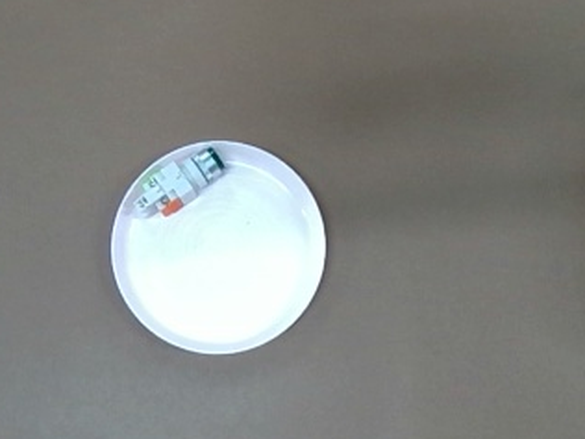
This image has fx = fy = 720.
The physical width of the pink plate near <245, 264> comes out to 0.185 metres.
